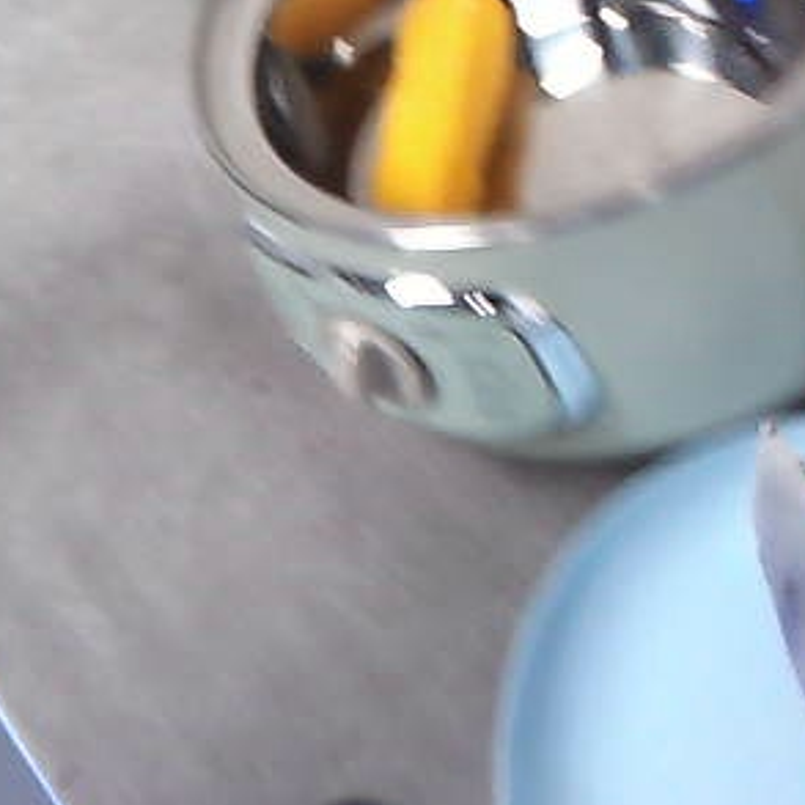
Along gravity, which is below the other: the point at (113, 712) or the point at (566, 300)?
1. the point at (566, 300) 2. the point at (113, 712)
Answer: 2.
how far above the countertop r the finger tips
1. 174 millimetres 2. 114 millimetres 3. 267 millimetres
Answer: 3.
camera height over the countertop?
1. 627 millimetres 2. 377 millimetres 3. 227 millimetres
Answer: 2.
